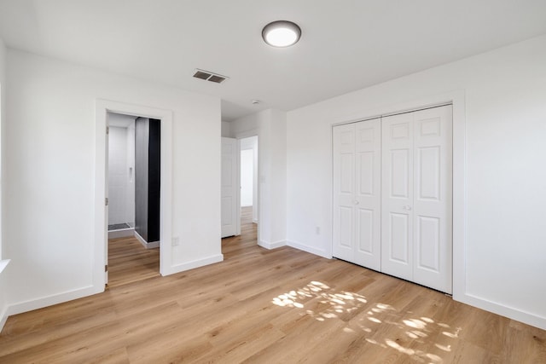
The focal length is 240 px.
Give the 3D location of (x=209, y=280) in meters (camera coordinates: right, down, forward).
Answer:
(-0.80, 1.24, 3.03)

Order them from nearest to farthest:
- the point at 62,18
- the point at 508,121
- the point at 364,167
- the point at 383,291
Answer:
the point at 62,18 → the point at 508,121 → the point at 383,291 → the point at 364,167

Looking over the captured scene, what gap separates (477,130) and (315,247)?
8.73 ft

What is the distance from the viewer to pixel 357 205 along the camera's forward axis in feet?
11.5

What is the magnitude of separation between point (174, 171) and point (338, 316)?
2571mm

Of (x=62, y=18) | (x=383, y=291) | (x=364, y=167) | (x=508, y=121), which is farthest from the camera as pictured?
(x=364, y=167)

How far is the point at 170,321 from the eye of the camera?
2180 millimetres

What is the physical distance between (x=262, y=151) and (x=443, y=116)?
275 centimetres

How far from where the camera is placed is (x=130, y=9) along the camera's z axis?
1.76 metres

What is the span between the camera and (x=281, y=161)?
4.48 metres

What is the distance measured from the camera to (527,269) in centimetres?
215

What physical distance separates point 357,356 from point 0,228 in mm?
3131

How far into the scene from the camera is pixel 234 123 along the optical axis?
5.25m

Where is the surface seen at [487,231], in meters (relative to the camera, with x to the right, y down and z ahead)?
(2.10, 0.49, 2.37)

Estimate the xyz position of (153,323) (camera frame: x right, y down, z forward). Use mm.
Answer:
(-1069, 1263, 2152)

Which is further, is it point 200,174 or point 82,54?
point 200,174

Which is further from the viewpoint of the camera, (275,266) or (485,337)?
(275,266)

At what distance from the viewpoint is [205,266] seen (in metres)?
3.49

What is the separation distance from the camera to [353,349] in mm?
1848

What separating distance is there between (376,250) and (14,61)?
4.51 metres

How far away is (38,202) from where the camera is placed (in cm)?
240

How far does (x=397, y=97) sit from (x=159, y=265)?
385 cm
